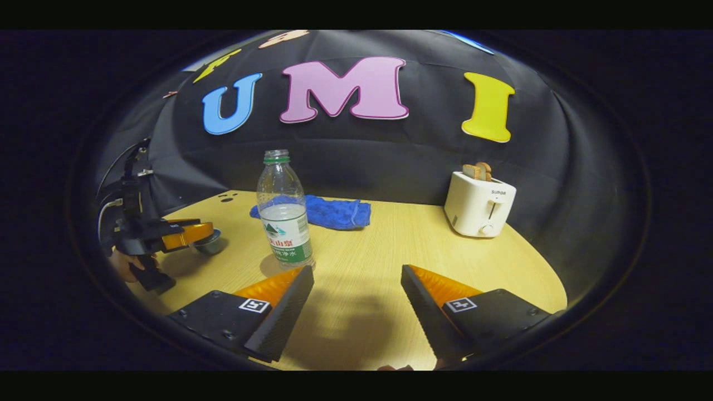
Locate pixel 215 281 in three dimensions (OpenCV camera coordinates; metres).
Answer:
(-0.250, 0.132, 0.244)

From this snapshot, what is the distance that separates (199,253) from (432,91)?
0.79 metres

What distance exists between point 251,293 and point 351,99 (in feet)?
1.85

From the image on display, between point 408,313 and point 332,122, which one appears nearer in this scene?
point 408,313

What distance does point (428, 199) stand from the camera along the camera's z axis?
0.60 meters

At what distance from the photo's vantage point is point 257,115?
1.604ft

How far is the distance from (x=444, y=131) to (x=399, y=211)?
0.32 meters

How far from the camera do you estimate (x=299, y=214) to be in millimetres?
233

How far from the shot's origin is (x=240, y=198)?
654 mm

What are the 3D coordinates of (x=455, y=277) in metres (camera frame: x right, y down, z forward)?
(0.188, 0.122, 0.281)

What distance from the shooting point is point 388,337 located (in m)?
0.18

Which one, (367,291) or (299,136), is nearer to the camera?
(367,291)

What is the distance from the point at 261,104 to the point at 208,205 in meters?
0.50

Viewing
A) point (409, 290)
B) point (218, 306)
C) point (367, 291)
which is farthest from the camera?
point (367, 291)

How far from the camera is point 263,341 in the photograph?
0.169 ft

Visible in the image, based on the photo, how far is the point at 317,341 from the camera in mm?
171

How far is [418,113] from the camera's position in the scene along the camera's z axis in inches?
16.77

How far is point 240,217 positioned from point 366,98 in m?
0.56

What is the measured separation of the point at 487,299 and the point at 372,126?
54.5cm

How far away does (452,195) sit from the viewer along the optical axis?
49.8cm

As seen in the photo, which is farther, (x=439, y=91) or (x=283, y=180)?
(x=439, y=91)

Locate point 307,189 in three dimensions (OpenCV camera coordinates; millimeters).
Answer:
(-170, -123, 666)

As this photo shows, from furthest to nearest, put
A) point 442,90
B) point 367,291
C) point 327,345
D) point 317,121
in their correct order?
point 317,121, point 442,90, point 367,291, point 327,345
